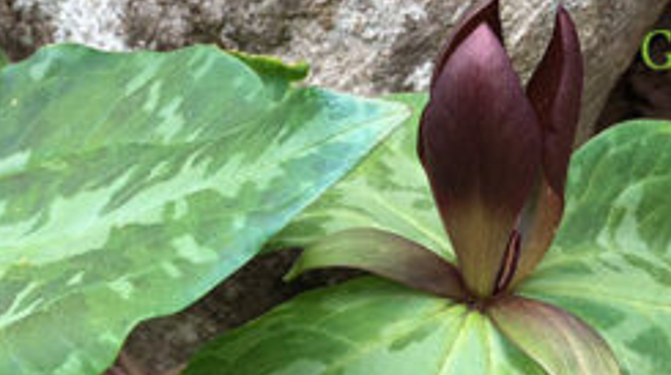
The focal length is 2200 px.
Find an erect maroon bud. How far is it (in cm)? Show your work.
Location: (499, 146)
Opposite edges: (488, 294), (497, 1)
Size in the image = sqrt((497 - 488)^2 + (294 - 1)^2) = 293 px
Actual size: about 5.5 cm
Depth = focal length * actual size / size in the image = 2200 * 5.5 / 293 = 41.3 cm
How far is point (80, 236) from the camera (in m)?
0.42
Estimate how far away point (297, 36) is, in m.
0.48
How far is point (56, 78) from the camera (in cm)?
44.9
